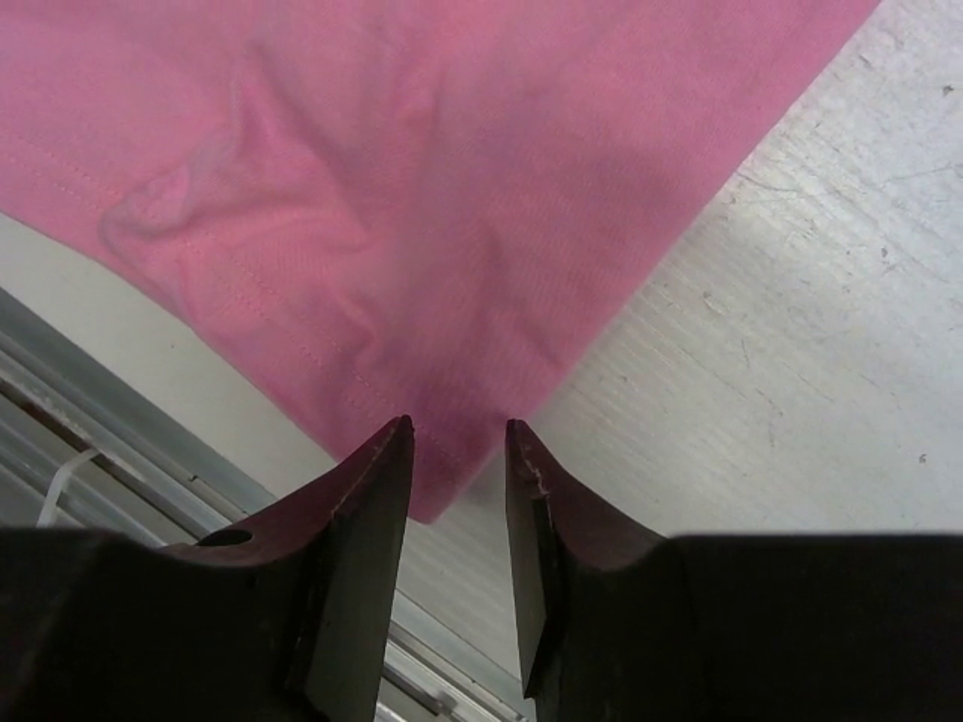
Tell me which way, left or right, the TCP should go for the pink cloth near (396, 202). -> Left.
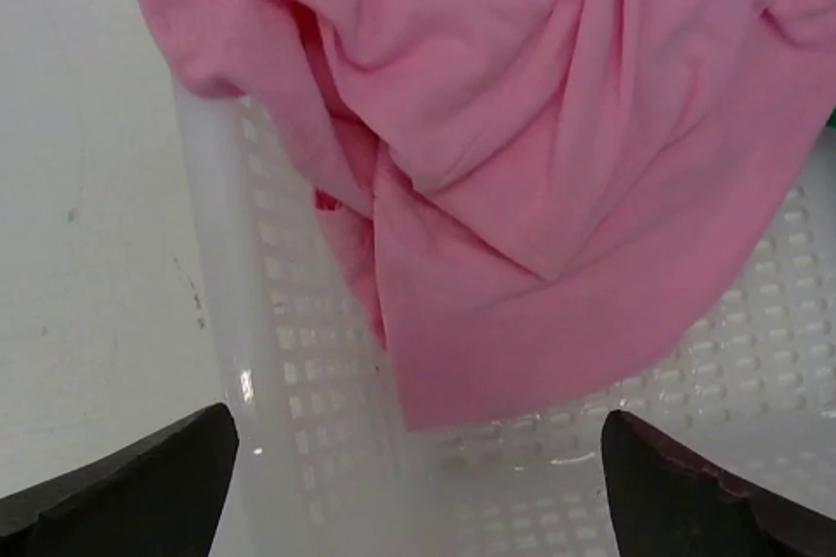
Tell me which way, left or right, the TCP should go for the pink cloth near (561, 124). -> Right.
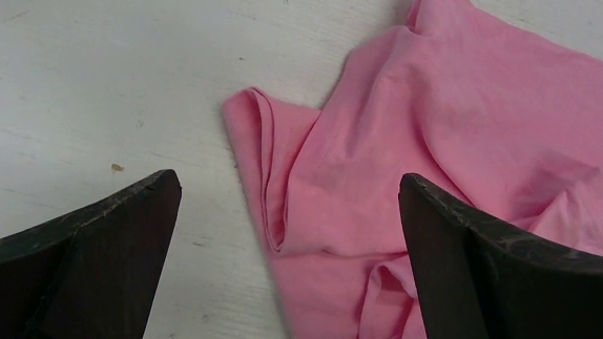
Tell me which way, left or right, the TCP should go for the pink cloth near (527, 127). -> Right.
